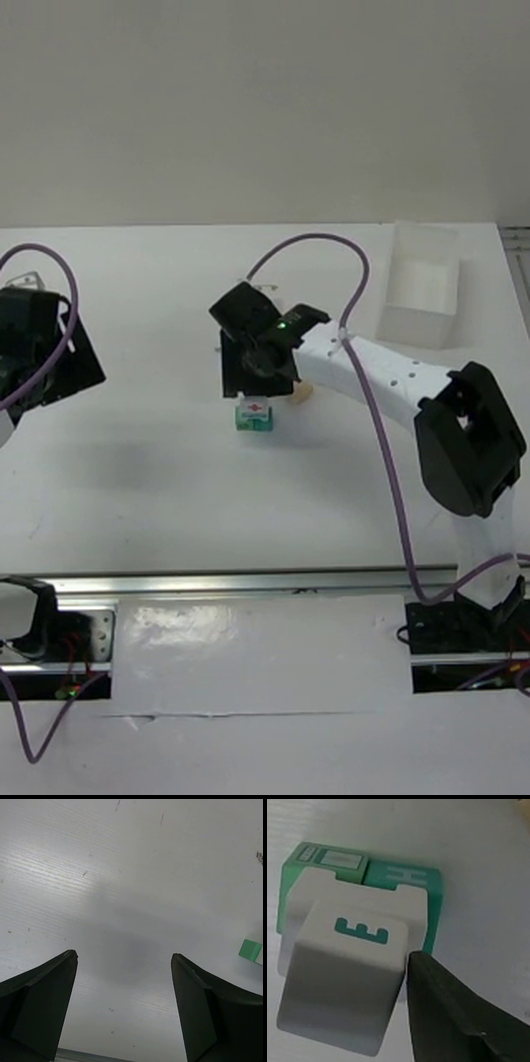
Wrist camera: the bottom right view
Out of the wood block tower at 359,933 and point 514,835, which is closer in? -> the wood block tower at 359,933
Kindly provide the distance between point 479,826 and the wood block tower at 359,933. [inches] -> approximately 3.4 in
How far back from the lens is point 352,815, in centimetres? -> approximately 21.0 cm
